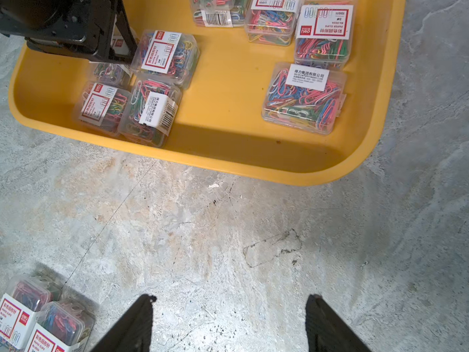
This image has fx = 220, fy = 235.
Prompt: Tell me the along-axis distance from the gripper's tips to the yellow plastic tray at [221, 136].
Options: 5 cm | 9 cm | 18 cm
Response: 18 cm

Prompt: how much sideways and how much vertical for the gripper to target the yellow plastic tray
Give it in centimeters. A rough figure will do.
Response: left 1 cm; up 2 cm

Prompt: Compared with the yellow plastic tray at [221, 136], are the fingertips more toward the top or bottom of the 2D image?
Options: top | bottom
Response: bottom

